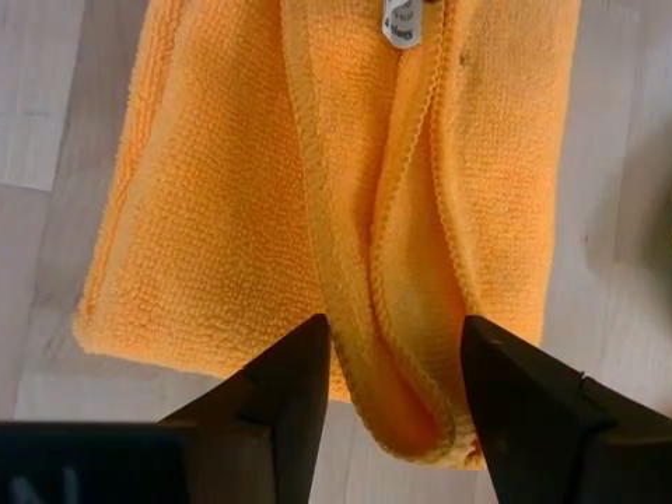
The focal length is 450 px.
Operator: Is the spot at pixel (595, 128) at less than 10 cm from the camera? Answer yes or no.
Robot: no
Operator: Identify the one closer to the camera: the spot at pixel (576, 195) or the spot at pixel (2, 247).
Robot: the spot at pixel (2, 247)
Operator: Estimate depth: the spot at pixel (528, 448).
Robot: 7.0 cm
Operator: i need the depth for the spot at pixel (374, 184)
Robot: 11.3 cm
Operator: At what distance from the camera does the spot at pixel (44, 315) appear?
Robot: 12.3 cm
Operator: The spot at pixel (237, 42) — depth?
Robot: 11.5 cm
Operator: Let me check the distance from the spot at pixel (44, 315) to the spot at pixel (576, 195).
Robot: 17.6 cm
